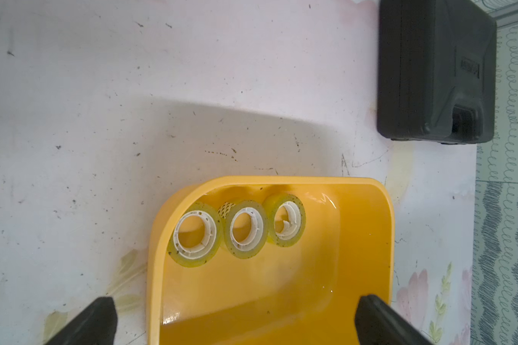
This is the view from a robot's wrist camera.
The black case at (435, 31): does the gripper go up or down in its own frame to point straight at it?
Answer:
Up
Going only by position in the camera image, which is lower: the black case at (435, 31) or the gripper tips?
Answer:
The gripper tips
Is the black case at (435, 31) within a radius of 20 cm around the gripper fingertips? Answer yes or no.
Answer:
No
